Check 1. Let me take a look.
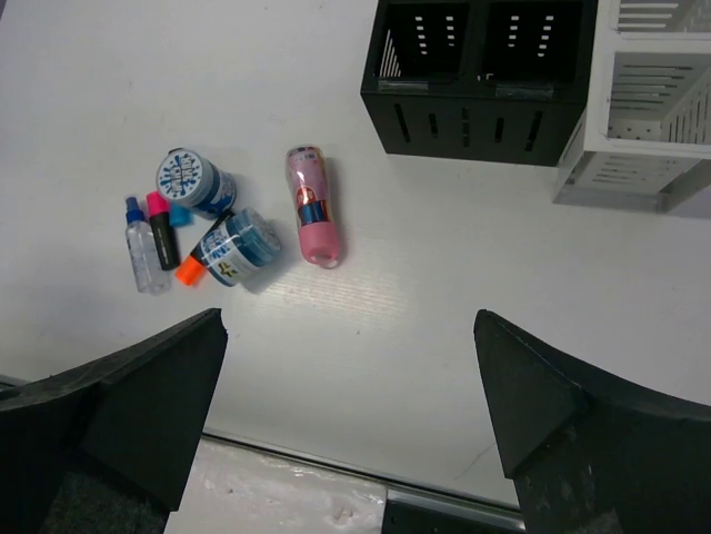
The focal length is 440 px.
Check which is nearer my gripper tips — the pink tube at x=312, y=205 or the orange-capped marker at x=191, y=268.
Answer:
The pink tube.
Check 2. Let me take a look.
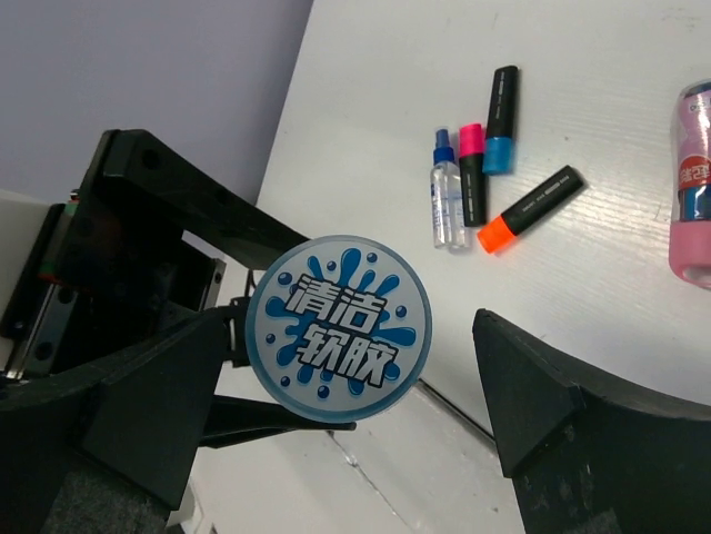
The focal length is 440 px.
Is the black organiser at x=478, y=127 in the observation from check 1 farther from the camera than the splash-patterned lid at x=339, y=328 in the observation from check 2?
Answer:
Yes.
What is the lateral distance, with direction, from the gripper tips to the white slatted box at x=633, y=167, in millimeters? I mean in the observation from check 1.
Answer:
Right: 223 millimeters.
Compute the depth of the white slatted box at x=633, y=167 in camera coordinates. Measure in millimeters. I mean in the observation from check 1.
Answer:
352 millimeters.
